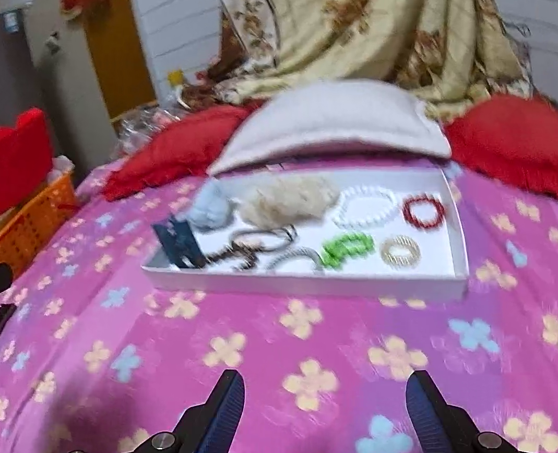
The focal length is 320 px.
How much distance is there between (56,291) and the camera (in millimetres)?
432

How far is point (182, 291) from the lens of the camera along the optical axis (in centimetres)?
34.2

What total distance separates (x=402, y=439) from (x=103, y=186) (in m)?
0.86

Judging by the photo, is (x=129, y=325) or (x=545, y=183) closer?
(x=129, y=325)

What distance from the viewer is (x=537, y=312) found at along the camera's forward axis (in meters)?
0.20

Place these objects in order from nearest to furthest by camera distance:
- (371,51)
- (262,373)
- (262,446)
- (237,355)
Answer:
(262,446), (262,373), (237,355), (371,51)

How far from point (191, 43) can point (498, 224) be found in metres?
1.34

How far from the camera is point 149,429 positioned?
0.675ft

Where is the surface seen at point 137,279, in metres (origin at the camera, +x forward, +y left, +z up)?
(0.386, 0.185, -0.061)

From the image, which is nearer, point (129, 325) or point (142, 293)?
point (129, 325)

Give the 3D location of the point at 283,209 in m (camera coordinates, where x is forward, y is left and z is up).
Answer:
(0.377, -0.005, 0.020)

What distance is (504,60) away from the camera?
75.3 centimetres

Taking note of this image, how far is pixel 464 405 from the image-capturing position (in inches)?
6.49

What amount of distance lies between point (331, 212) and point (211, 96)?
2.722 feet

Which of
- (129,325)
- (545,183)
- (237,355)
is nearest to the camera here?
(237,355)

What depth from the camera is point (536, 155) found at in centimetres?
36.9

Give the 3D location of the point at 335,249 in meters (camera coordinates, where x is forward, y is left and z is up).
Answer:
(0.323, -0.057, -0.023)

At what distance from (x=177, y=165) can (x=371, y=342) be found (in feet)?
1.86

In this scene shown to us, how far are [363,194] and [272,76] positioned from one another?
0.75 metres

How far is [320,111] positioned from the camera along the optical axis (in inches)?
21.14

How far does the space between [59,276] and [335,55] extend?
942 millimetres

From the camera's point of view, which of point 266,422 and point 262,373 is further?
point 262,373

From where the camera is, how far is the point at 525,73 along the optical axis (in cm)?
80.3
